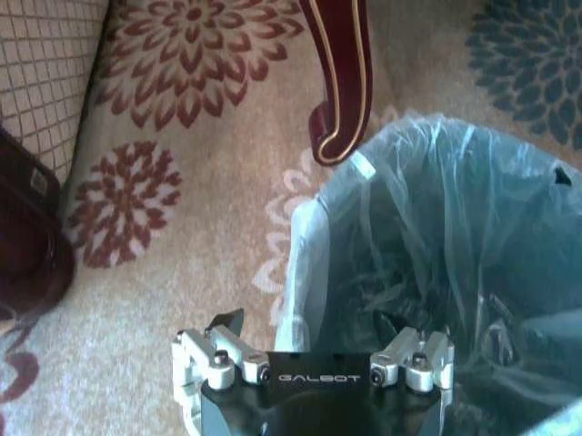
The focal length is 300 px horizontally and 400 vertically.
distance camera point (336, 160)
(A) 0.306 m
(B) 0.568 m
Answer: B
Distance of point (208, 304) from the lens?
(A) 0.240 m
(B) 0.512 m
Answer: B
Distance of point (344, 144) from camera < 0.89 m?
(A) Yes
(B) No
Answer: A
